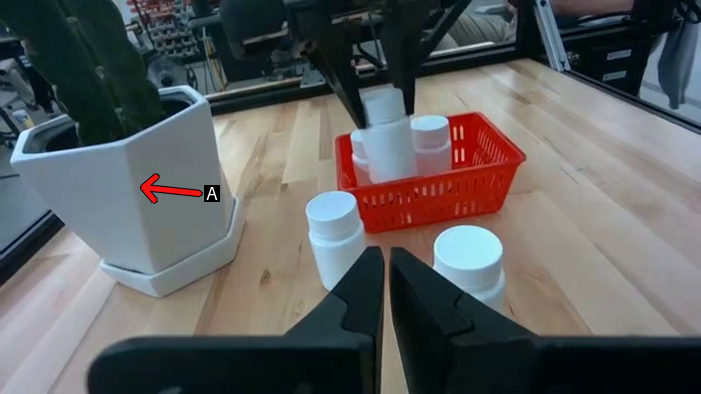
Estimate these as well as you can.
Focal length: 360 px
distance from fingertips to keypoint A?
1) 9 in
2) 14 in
1

